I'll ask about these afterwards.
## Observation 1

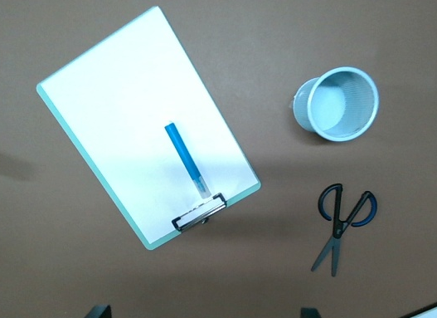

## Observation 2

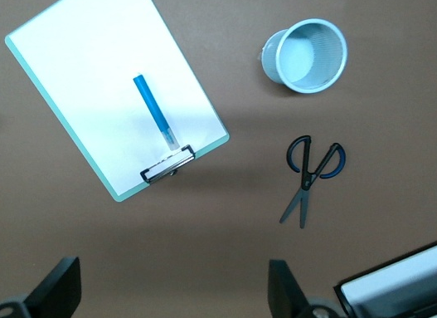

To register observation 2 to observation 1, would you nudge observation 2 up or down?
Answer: Down
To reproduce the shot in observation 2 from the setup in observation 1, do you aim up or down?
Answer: Down
